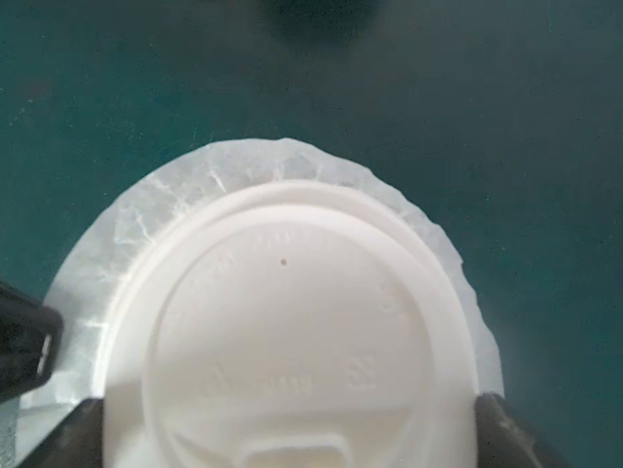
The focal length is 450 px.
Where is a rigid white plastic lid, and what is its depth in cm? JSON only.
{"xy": [288, 360], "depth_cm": 10.2}
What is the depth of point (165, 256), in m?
0.109
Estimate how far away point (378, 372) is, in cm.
10.2
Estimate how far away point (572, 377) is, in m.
0.284
